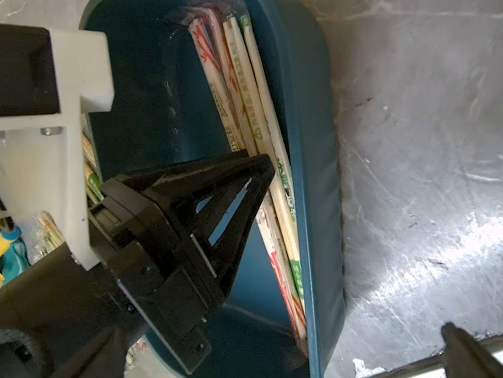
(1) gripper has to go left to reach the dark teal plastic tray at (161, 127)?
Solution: Yes
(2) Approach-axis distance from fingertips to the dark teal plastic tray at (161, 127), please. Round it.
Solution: Approximately 17cm
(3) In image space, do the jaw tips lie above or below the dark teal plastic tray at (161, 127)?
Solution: Below
